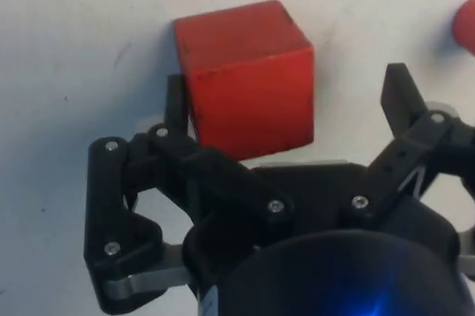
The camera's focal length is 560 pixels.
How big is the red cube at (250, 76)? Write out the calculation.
Real size ≈ 6.6 cm
Edge pixels: (237, 8), (266, 154)
Size in pixels = √((266 − 237)² + (154 − 8)²) = 149 px
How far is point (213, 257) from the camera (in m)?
0.14
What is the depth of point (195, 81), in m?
0.22
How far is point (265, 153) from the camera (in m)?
0.24
